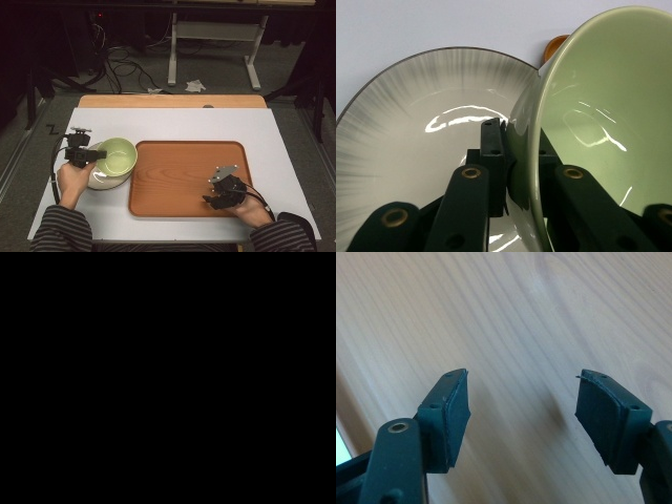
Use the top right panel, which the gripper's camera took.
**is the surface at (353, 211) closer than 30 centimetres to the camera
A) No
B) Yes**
B

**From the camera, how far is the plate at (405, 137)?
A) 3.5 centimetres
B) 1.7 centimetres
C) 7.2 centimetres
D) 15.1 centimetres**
D

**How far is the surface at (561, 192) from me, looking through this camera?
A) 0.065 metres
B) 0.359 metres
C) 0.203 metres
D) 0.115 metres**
A

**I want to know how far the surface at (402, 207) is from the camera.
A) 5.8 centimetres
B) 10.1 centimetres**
A

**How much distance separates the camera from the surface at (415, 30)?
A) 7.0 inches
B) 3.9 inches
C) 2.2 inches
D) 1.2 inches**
A

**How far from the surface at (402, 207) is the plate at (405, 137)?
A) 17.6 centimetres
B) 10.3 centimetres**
B

